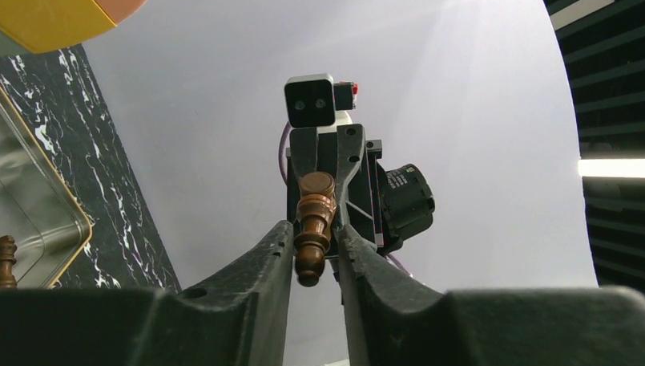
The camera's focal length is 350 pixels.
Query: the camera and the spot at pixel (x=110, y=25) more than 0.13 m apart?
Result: Yes.
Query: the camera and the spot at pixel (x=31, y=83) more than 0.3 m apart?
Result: Yes.
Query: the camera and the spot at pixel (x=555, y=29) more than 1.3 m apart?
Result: Yes.
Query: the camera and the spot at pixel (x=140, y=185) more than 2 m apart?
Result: No.
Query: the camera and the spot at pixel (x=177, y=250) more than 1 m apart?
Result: No.
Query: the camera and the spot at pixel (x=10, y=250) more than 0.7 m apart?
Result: No.
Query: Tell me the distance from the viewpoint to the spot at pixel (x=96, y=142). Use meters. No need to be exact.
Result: It's about 0.58 m away.
